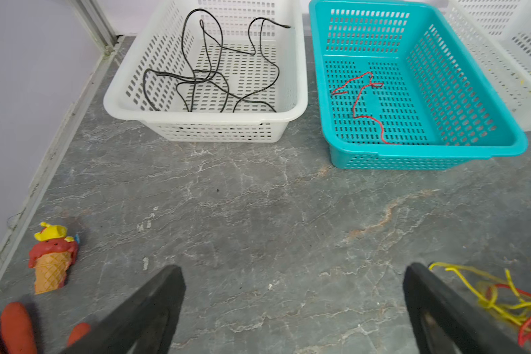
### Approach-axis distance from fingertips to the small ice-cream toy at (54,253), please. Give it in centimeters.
12.7 cm

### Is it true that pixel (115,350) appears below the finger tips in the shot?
yes

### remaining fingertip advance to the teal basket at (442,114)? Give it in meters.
0.320 m

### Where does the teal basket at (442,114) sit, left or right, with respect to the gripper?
right

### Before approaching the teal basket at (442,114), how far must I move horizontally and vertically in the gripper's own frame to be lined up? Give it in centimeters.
right 27.6 cm, down 3.7 cm

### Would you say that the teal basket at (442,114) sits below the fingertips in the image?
no

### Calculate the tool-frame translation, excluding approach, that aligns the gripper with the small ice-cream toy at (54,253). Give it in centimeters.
left 27.1 cm, down 12.9 cm

